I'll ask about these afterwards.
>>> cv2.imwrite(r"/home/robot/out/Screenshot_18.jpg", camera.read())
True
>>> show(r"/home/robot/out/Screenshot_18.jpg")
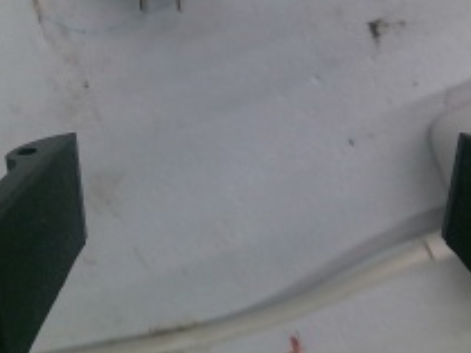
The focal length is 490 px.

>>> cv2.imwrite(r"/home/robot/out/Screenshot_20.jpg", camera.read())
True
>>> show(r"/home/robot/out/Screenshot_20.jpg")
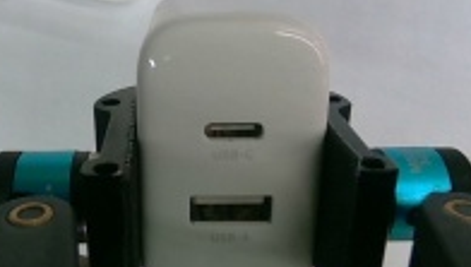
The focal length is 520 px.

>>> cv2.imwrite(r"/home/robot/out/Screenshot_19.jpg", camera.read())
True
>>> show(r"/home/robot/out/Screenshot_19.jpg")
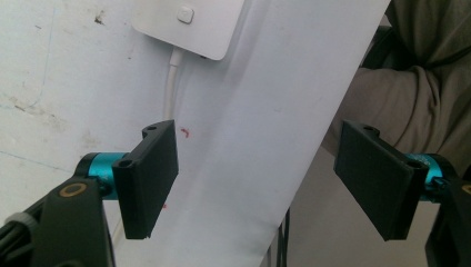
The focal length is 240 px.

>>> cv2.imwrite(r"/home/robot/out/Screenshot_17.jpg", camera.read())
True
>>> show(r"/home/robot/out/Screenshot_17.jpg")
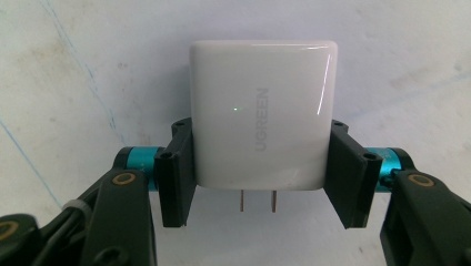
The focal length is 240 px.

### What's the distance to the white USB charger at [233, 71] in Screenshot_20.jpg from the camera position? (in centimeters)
Somewhere near 9 centimetres.

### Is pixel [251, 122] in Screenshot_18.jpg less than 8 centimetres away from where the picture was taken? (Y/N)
N

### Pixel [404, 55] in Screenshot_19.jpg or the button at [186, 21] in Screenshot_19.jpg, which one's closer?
Going with the button at [186, 21] in Screenshot_19.jpg.

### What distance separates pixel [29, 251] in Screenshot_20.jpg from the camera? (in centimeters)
About 6 centimetres from the camera.

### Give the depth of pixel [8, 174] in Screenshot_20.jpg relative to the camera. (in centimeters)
Pixel [8, 174] in Screenshot_20.jpg sits about 8 centimetres away.

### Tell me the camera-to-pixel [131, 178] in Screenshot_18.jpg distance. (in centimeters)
Roughly 20 centimetres from the viewpoint.

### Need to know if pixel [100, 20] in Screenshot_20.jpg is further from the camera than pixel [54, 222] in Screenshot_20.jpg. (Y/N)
Y

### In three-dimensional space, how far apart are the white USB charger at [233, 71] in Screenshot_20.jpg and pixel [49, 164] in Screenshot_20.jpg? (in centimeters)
Looks like 4 centimetres.

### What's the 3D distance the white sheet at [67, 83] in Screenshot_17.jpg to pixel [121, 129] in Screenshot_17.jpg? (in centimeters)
Looks like 3 centimetres.

